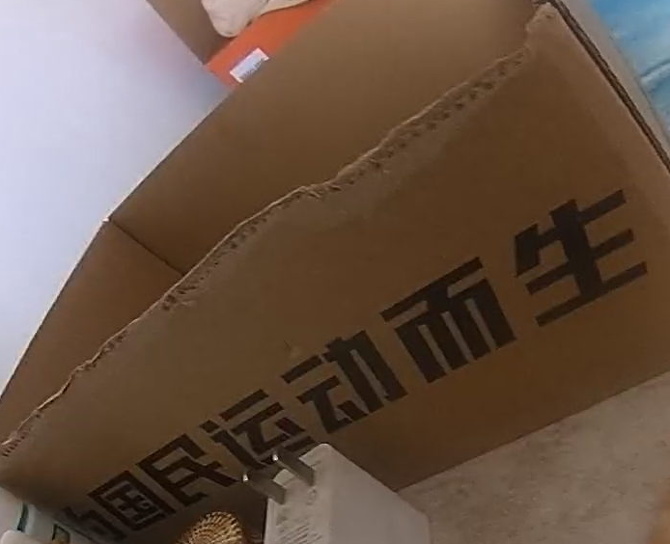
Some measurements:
From the camera's viewpoint, the farther of the spot at pixel column 649, row 221 and the spot at pixel column 176, row 18 is the spot at pixel column 176, row 18.
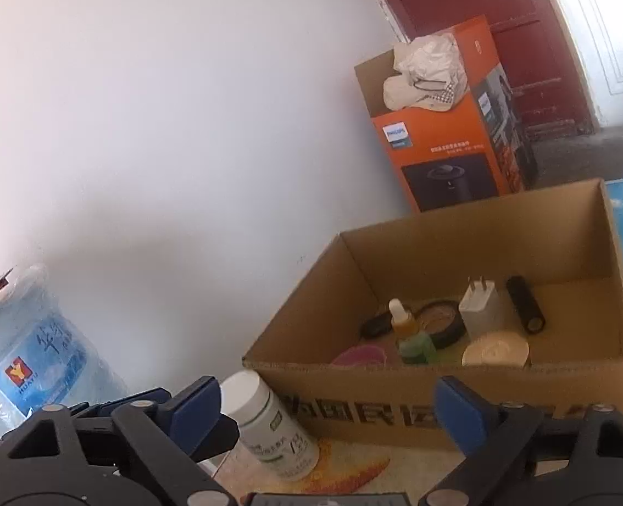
From the camera's viewpoint, the farther of the spot at pixel column 537, row 217 and the spot at pixel column 440, row 90 is the spot at pixel column 440, row 90.
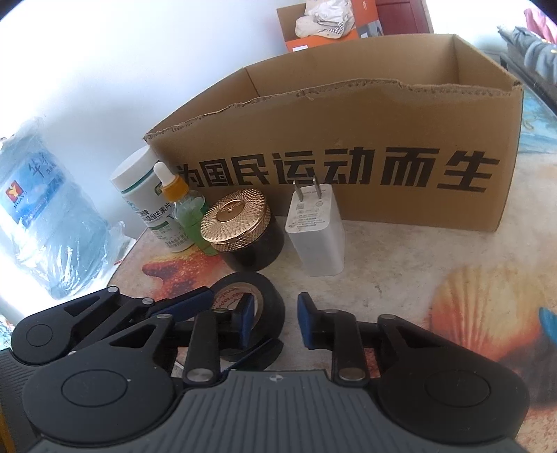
From the camera's viewpoint, the farther of the spot at pixel column 370, row 111 and the spot at pixel column 113, row 287 is the spot at pixel column 113, row 287.
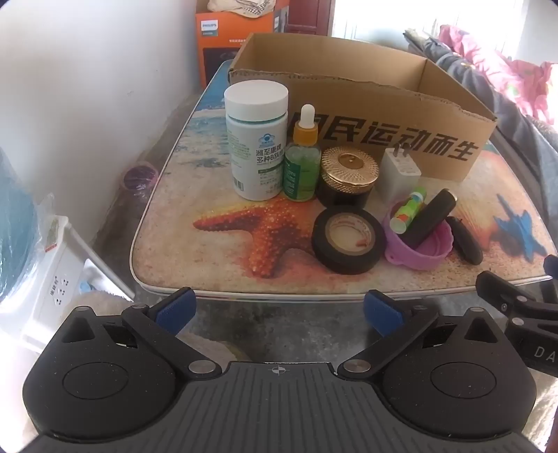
From the camera's viewpoint, the farther of the spot at pixel column 111, row 326 and the spot at pixel column 284, row 149 is the spot at pixel column 284, row 149.
